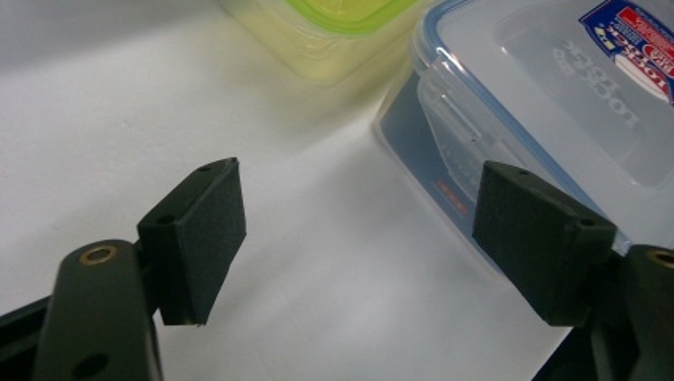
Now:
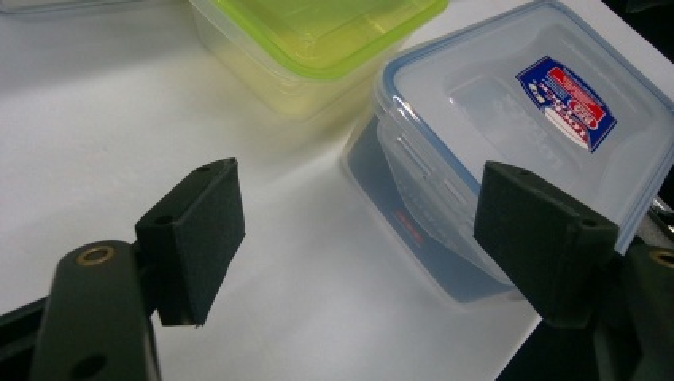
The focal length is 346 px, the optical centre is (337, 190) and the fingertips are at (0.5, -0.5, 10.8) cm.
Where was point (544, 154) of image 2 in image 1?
[616, 109]
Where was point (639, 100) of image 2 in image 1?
out of view
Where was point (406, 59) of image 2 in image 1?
[449, 5]
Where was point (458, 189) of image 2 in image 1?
[514, 152]
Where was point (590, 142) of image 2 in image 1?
[671, 93]
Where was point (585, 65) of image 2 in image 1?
[662, 4]
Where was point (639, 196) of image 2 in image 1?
out of view
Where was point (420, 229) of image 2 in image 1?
[465, 199]
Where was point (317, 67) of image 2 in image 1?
[347, 21]
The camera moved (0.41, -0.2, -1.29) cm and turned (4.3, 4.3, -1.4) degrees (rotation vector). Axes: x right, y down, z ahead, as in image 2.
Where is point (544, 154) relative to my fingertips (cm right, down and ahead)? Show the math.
In image 1: (616, 109)
Lens distortion: small
Corrected for the turn = (616, 109) rotated by (-4.3, -4.3, 1.4) degrees = (574, 146)
Parallax in x = 574 - 544 = 30 px
Pixels from centre = 574 - 337 = 237 px
Depth = (focal length × move right - pixels from centre × move ahead) / parallax = (346 × 0.41 - 237 × (-1.29)) / 30 = (141.86 - (-305.73)) / 30 = 447.59 / 30 = 14.9 cm
Right of the camera = (x - centre x) × depth / focal length = (544 - 337) × 14.9 / 346 = 8.9 cm
Down from the camera = (y - centre y) × depth / focal length = (154 - 190) × 14.9 / 346 = -1.6 cm
From the fingertips = (right, down, depth) - fingertips = (8.9, -1.6, 14.9) - (0.5, -0.5, 10.8) = (8.4, -1.1, 4.1) cm
Would the fingertips close on that exact spot? no
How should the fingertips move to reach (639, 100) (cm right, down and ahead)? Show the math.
In image 1: out of view, so can't triangulate
Depth ≈ 20.5 cm
Right of the camera ≈ 18.1 cm
Down from the camera ≈ -5.4 cm
From the fingertips = (right, down, depth) - fingertips = (18.1, -5.4, 20.5) - (0.5, -0.5, 10.8) = (17.6, -4.9, 9.7) cm
Would the fingertips close on that exact spot? no
